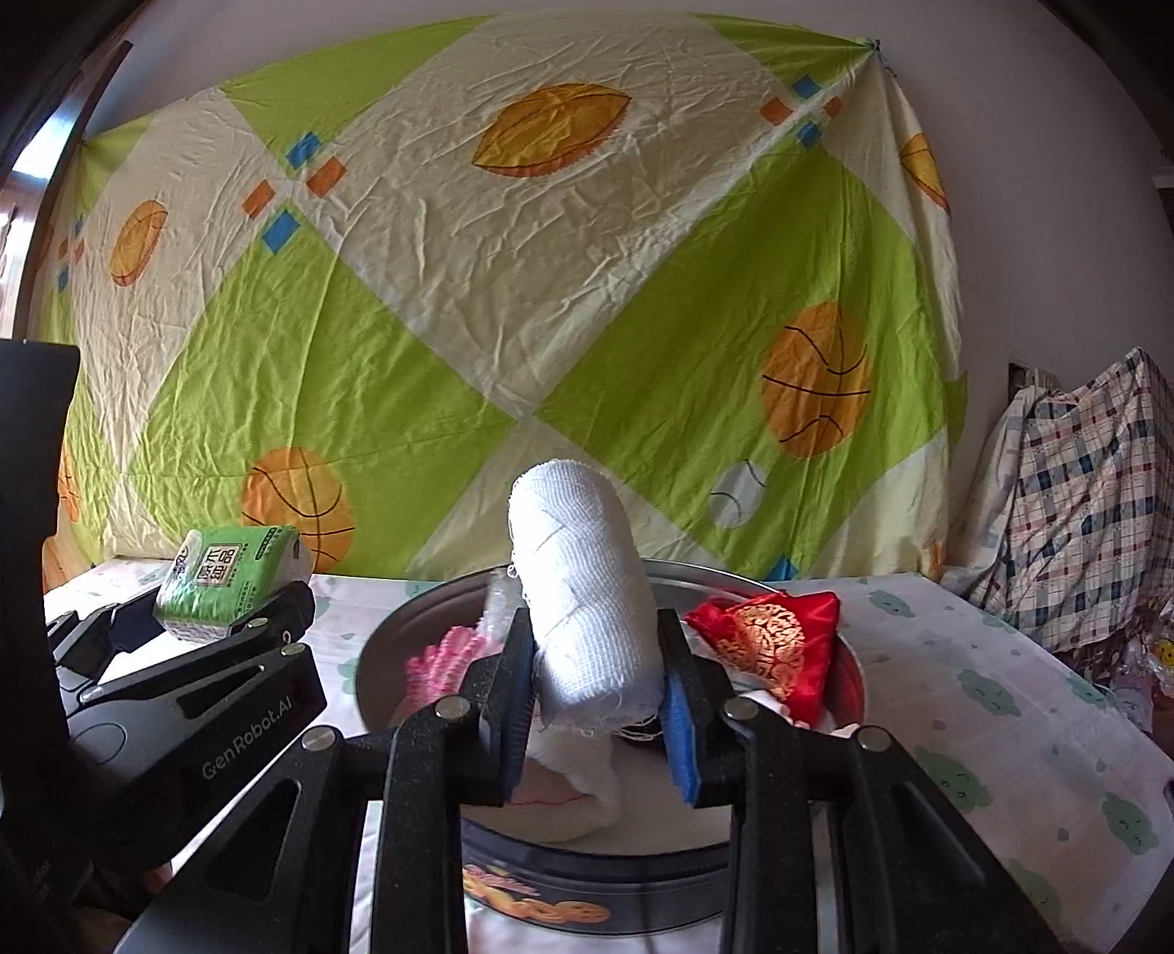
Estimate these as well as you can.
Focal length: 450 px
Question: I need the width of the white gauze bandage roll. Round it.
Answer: Best guess: 0.03m.

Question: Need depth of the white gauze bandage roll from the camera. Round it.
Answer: The white gauze bandage roll sits about 0.11m away.

